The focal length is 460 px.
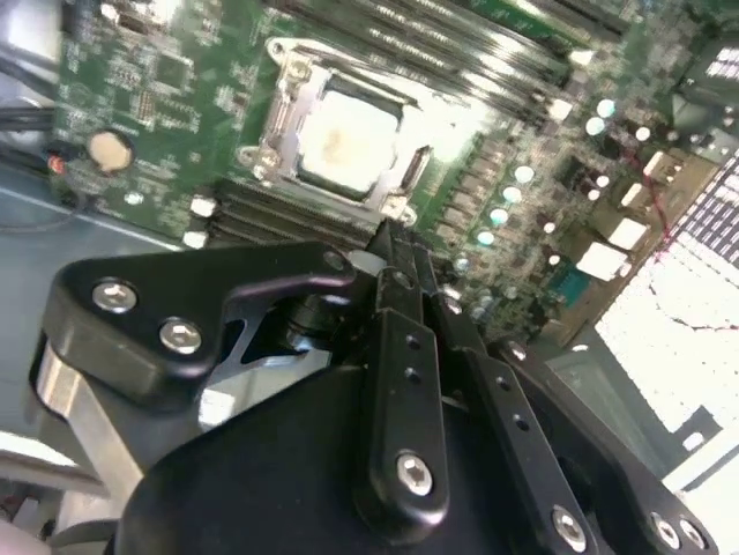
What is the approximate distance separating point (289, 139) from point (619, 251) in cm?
18.3

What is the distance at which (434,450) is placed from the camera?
0.068 m

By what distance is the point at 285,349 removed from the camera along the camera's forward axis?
0.105 meters

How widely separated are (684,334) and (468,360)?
160 mm

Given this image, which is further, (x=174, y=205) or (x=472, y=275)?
(x=472, y=275)

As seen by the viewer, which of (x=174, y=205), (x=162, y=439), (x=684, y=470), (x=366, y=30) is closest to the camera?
(x=162, y=439)

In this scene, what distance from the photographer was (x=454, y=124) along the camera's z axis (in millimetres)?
235

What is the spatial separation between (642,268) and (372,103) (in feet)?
0.538

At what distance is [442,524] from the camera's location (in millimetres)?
64

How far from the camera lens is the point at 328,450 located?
6.8 cm

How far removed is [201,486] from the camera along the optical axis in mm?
55

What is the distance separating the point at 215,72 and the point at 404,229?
134 mm

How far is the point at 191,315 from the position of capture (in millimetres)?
75

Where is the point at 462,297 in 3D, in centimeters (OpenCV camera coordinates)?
(6.0, 1.4, 29.0)

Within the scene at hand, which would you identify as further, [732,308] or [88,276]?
[732,308]

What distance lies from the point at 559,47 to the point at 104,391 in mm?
222

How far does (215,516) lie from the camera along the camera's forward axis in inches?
2.07

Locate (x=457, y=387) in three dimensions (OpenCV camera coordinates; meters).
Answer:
(0.019, 0.024, 0.098)

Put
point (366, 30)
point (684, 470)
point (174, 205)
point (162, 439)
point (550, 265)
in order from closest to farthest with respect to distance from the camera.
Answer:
point (162, 439) → point (684, 470) → point (366, 30) → point (174, 205) → point (550, 265)

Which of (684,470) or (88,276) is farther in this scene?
(684,470)

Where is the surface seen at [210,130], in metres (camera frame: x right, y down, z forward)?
(-0.081, -0.075, 0.236)

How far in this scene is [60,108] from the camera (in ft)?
0.752
